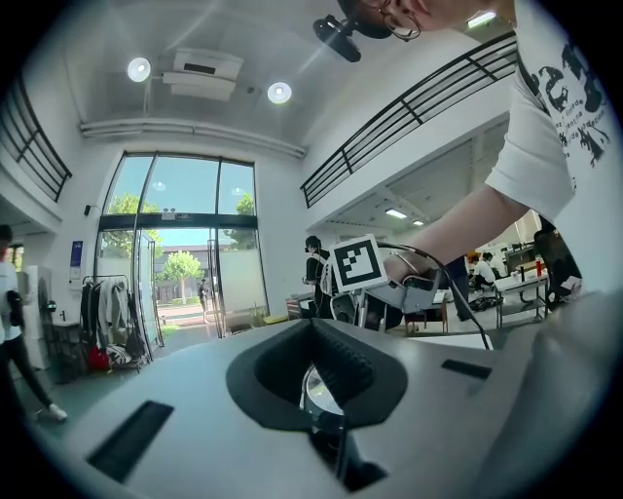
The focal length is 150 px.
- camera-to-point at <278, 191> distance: 426 cm.
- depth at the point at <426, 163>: 241 cm.
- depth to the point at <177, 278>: 257 cm.
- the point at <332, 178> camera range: 377 cm.
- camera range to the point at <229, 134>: 320 cm.
